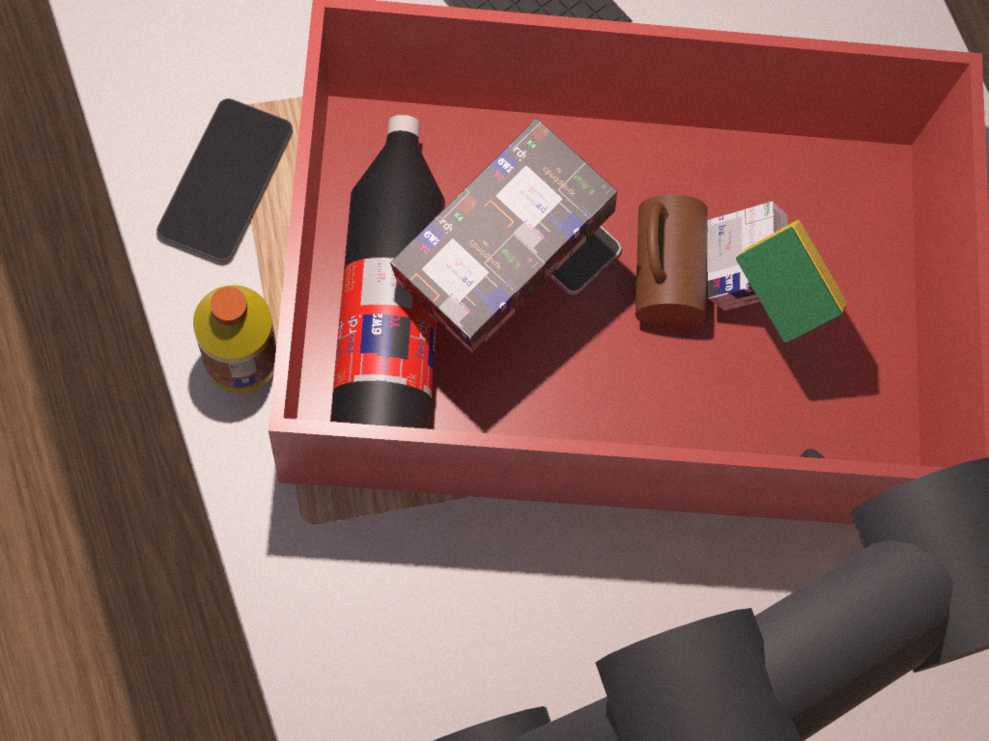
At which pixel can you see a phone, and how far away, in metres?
(225,180), 1.559 metres

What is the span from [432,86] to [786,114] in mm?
342

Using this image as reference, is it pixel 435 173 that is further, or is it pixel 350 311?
pixel 435 173

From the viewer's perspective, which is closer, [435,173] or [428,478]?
[428,478]

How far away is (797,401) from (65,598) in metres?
1.255

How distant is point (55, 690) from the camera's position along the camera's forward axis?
232.3 cm

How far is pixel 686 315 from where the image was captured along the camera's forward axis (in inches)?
59.75

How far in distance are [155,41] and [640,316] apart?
547 mm

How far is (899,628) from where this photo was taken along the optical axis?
107.4 cm

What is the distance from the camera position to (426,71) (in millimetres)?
1546

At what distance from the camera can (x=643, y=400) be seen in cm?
152.9

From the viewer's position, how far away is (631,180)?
5.244ft

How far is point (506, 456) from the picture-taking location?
4.449 feet

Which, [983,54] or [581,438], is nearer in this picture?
[581,438]

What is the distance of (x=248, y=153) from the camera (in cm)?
156.9

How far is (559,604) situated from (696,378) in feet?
0.823

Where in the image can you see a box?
(504,234)

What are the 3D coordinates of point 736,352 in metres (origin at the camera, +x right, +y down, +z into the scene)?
(0.228, -0.017, 1.551)

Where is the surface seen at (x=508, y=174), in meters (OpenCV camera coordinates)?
(0.012, -0.168, 1.406)
